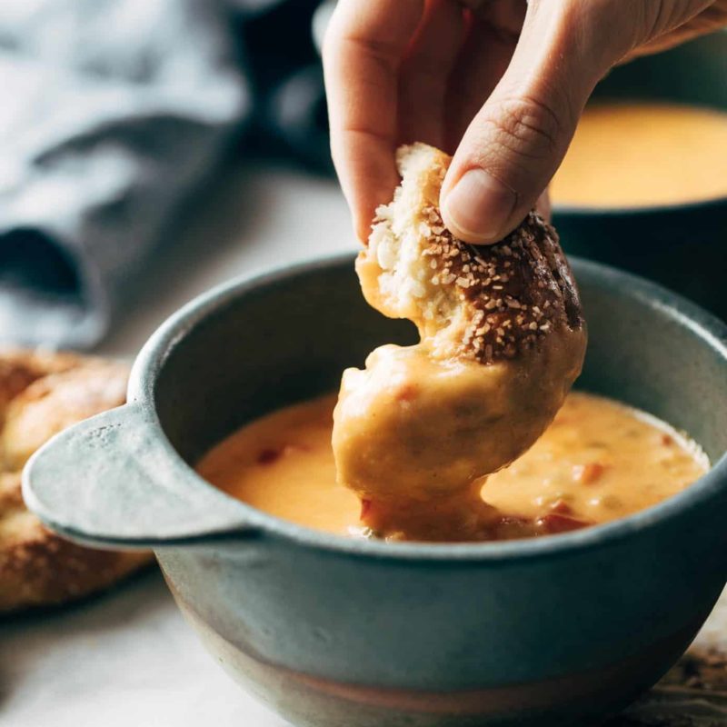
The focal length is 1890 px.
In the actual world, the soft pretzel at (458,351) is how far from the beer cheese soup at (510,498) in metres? roughly 0.07 meters
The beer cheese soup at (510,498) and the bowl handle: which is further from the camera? The beer cheese soup is deeper.
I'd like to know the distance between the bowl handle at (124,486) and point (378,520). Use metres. Roughly 0.08 meters in a straight line.
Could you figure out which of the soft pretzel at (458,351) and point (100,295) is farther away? Point (100,295) is farther.
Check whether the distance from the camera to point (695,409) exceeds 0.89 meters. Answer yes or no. No
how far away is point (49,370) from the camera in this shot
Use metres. Looks like 0.59 meters.
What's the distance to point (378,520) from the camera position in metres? Around 0.46 meters.
